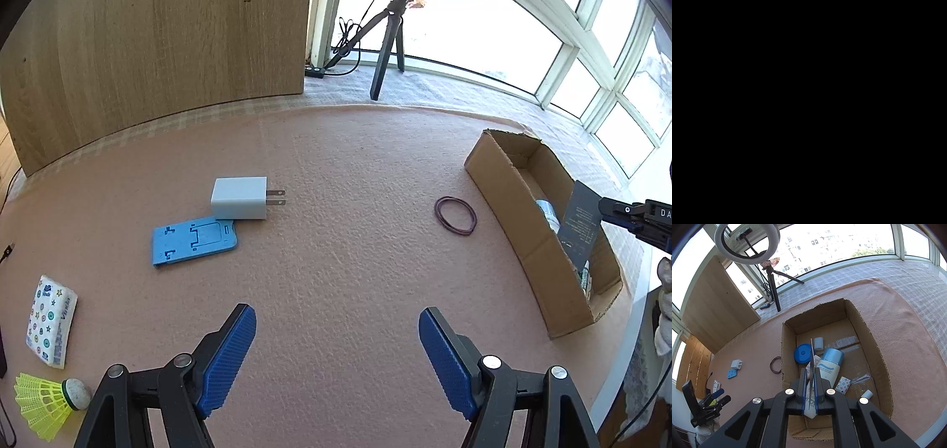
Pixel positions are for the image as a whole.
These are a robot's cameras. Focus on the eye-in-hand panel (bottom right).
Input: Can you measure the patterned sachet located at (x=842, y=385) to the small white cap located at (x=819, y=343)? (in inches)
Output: 4.2
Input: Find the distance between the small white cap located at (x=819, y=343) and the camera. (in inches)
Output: 9.4
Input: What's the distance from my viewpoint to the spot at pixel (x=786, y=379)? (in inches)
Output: 7.4
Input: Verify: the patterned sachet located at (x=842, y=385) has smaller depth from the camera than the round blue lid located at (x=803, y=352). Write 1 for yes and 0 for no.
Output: 1
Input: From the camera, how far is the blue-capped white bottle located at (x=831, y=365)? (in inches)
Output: 7.5
